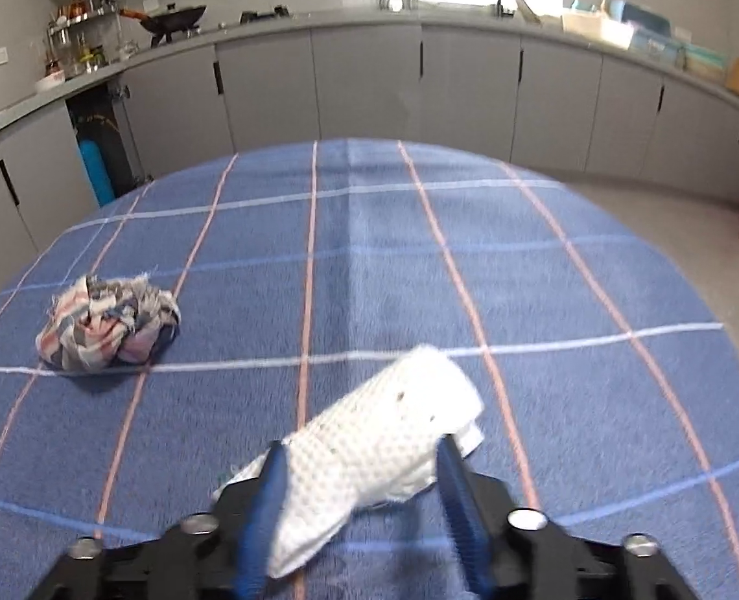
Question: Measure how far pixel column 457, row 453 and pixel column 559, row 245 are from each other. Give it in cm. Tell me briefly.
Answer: Taking depth into account, pixel column 457, row 453 and pixel column 559, row 245 are 21 centimeters apart.

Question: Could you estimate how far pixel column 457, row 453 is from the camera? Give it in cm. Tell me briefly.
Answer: In this image, the depth of pixel column 457, row 453 is roughly 10 centimeters.

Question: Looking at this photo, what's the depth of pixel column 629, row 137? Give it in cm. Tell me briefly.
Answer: The z-distance from the camera to pixel column 629, row 137 is 164 centimeters.

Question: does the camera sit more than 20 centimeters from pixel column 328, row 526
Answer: No

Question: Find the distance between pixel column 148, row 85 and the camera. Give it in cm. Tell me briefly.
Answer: The distance from the camera to pixel column 148, row 85 is 135 centimeters.

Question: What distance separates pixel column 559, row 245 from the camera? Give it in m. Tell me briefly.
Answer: The range from the camera to pixel column 559, row 245 is 0.26 meters.

